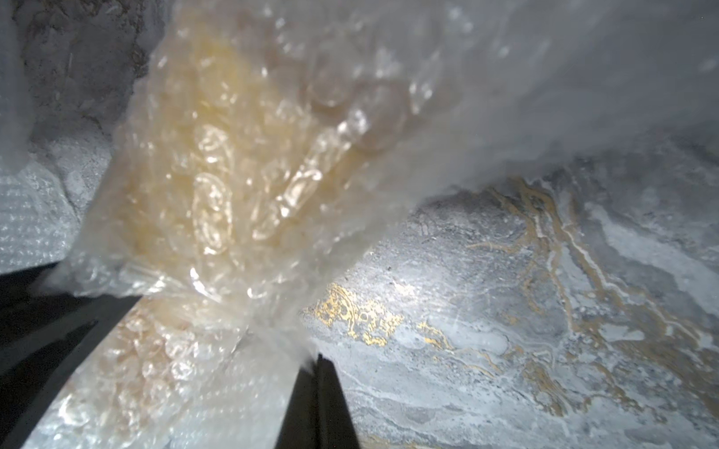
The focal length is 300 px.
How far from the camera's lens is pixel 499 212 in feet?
0.48

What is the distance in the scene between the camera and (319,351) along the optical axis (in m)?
0.18

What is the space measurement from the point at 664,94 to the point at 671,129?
13 mm

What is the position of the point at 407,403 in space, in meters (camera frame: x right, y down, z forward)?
(0.026, 0.097, 0.183)

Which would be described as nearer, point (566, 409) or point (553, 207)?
point (553, 207)

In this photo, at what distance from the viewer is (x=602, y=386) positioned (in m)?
0.16

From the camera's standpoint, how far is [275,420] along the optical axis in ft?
0.60

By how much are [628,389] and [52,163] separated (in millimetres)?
359

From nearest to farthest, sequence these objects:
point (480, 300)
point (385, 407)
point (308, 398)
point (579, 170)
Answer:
point (308, 398) → point (579, 170) → point (480, 300) → point (385, 407)

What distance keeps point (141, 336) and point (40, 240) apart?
0.583ft

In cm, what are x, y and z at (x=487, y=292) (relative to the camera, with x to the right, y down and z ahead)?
(6.2, 3.1, 15.8)

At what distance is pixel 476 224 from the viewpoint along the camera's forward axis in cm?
15.1

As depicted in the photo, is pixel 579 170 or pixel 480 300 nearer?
pixel 579 170

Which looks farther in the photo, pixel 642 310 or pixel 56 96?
pixel 56 96

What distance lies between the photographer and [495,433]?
17.8 centimetres

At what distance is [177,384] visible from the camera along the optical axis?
0.431 feet

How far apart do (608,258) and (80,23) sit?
304mm

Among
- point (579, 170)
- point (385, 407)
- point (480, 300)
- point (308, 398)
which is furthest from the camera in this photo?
point (385, 407)

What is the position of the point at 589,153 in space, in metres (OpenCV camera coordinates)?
(0.095, -0.028, 0.137)

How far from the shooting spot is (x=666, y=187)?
13.6 cm

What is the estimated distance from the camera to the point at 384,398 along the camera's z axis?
0.605 ft

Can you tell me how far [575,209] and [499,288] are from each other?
0.05 meters

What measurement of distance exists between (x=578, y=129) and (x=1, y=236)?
38.9 cm
